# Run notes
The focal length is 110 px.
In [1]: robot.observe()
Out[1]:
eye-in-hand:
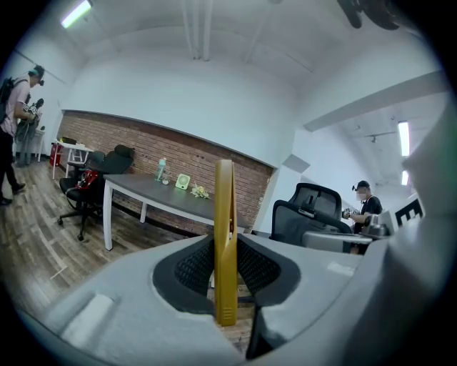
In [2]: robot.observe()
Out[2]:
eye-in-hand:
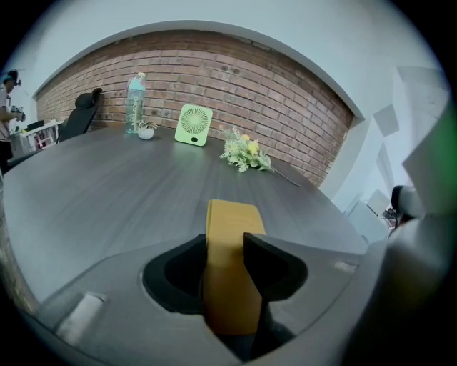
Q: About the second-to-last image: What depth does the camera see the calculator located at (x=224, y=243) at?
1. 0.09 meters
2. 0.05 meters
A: 1
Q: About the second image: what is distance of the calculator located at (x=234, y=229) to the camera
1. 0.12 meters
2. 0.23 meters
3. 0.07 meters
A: 1
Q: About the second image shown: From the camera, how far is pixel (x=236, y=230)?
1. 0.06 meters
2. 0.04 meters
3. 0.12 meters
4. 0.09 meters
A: 3
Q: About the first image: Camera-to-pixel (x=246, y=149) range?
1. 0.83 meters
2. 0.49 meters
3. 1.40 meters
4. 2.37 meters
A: 3
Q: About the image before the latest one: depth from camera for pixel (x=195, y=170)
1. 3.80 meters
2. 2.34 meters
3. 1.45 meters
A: 3
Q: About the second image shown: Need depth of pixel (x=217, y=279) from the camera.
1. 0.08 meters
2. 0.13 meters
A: 1
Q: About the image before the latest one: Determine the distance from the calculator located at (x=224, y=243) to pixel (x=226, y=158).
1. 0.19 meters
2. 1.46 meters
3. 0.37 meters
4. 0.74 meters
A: 2
